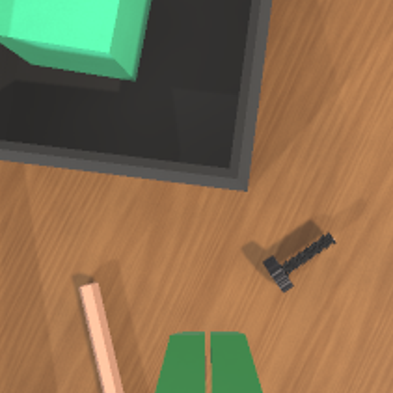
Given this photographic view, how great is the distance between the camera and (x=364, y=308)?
0.768 ft

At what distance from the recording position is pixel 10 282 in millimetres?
249

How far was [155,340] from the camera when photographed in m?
0.242

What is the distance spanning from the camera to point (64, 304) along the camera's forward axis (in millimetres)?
246

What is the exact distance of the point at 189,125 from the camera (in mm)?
242

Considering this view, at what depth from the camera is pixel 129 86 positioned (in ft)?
0.803
